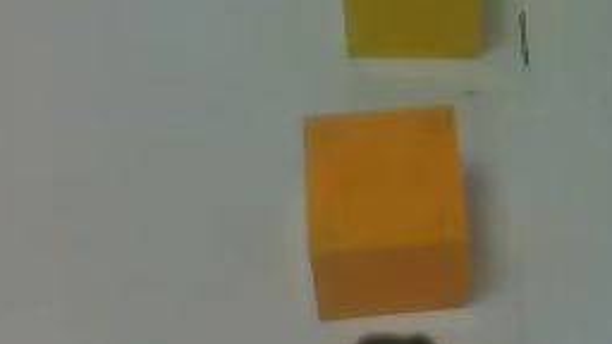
Prompt: Please work out how wide the orange cube seen at (386, 211) is. (in cm) Tell me briefly.
Response: It's about 4 cm across.

